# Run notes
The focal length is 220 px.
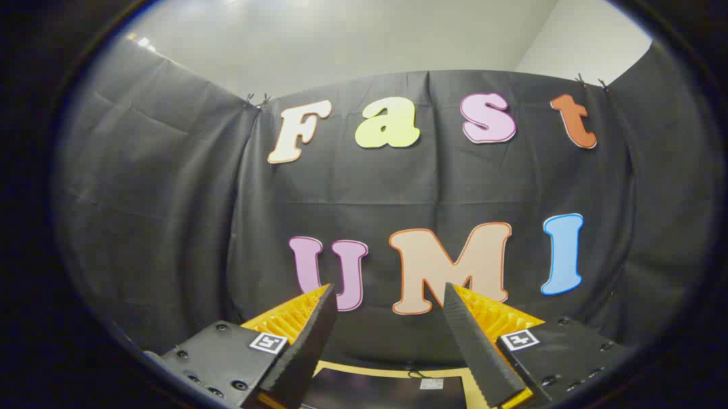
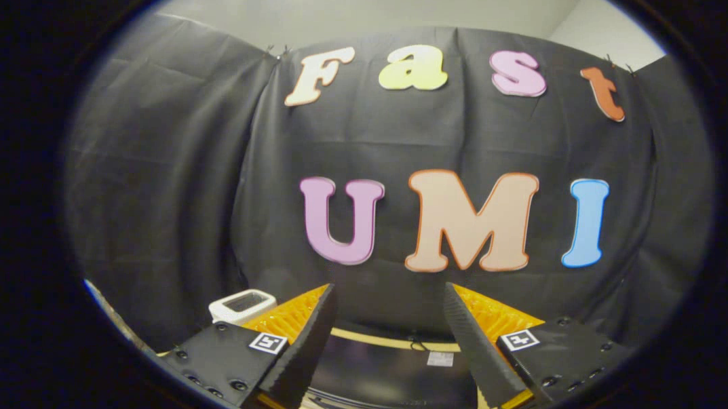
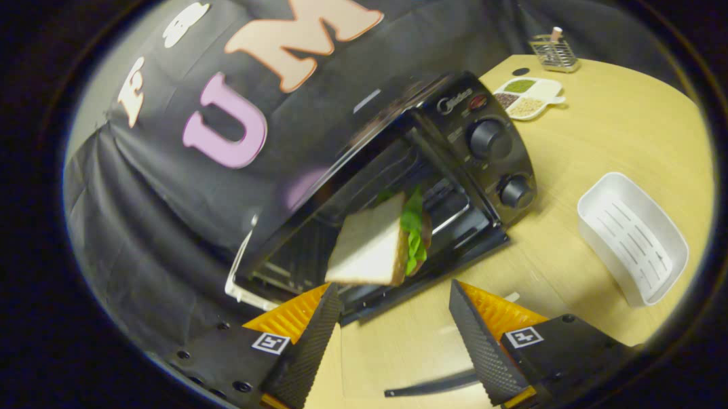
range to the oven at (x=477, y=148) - 139 mm
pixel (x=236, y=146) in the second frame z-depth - 785 mm
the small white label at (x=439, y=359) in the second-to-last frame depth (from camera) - 324 mm
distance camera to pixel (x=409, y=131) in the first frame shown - 723 mm
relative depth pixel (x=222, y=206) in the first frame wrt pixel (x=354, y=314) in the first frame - 131 mm
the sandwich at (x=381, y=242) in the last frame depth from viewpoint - 201 mm
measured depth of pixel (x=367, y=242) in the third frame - 217 mm
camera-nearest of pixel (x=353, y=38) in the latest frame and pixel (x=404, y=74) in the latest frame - pixel (x=353, y=38) in the latest frame
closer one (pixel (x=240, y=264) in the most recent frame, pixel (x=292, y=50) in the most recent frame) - pixel (x=240, y=264) in the most recent frame
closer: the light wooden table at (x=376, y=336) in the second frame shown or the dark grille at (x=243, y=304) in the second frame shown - the dark grille
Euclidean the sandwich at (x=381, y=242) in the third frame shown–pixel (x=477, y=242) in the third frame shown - 107 mm
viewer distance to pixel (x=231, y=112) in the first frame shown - 871 mm
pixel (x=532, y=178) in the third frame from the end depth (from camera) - 566 mm
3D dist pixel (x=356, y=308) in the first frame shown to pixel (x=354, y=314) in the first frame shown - 31 mm
